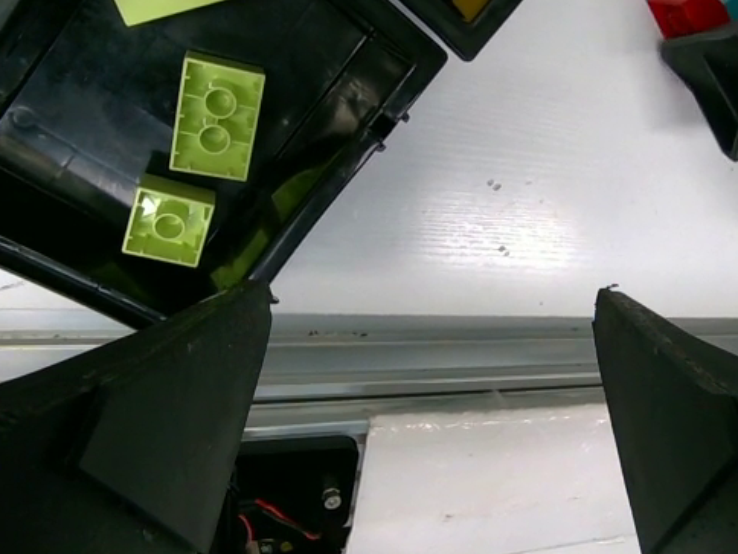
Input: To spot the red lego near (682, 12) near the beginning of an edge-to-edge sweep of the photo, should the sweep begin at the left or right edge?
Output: right
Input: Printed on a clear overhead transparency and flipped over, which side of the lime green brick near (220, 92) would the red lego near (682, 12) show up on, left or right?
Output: left
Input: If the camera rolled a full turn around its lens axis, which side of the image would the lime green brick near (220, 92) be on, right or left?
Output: left
